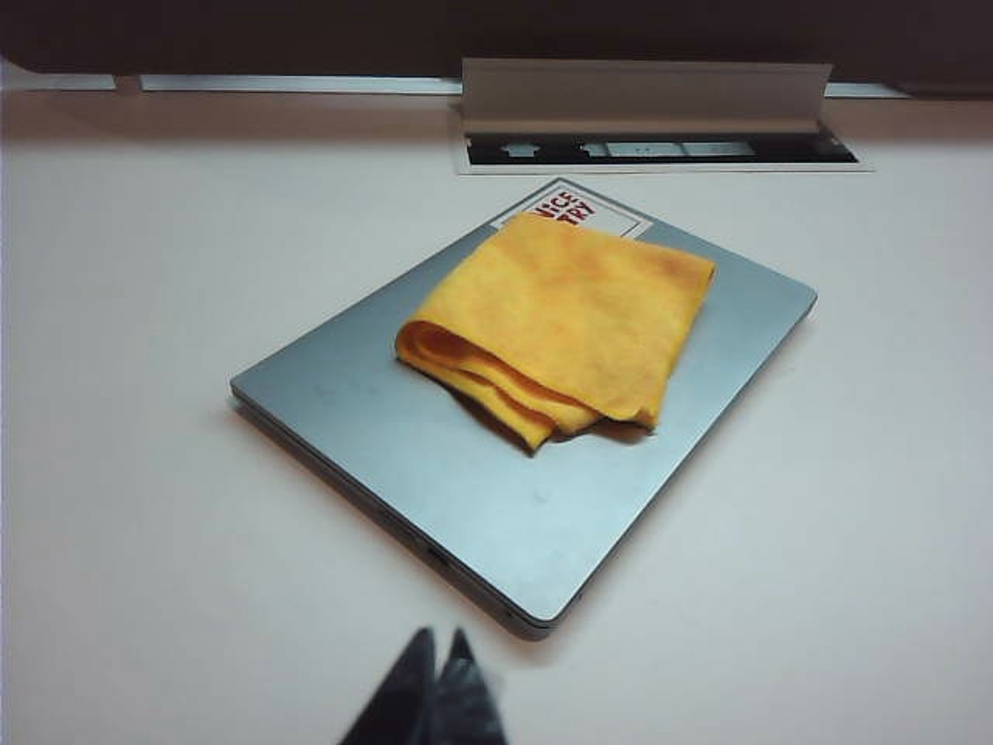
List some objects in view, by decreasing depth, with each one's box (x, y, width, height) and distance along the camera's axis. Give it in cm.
1. yellow cloth: [396, 213, 318, 237]; 42.1 cm
2. gray laptop: [231, 178, 585, 460]; 33.8 cm

